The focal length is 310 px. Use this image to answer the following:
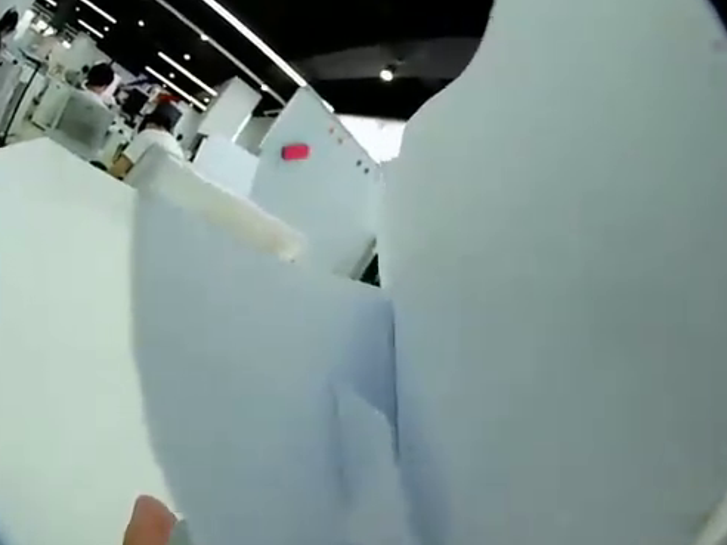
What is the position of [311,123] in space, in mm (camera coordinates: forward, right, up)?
(1098, -210, 573)

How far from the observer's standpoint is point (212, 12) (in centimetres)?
293.4

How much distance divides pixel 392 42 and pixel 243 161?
97.07 inches

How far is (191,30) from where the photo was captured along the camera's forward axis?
350.4cm

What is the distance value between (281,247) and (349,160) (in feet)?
2.285

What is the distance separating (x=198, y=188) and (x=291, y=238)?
0.954 ft

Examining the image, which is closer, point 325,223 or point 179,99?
point 325,223

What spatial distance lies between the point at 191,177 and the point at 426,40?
2.630m

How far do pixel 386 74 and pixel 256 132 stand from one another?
3686 millimetres

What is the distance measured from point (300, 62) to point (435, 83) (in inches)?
80.13

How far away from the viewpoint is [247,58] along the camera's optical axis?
404.9cm

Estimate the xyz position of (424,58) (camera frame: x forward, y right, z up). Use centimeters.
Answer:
(242.6, 56.2, 204.2)

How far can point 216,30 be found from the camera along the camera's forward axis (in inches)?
133.62

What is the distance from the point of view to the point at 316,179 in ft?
4.117

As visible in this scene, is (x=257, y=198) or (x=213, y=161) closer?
(x=213, y=161)

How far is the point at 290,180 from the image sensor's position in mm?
1159

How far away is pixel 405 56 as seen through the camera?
2.543m

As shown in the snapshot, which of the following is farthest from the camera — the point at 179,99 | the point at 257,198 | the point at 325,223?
the point at 179,99

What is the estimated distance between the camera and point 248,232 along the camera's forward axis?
2.464 feet

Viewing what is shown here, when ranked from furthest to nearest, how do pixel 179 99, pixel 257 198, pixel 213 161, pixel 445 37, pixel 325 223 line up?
pixel 179 99
pixel 445 37
pixel 325 223
pixel 257 198
pixel 213 161

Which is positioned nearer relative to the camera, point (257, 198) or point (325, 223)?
point (257, 198)

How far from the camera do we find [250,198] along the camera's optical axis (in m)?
1.059

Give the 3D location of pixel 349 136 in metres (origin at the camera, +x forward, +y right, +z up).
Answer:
(1.269, -0.067, 0.590)
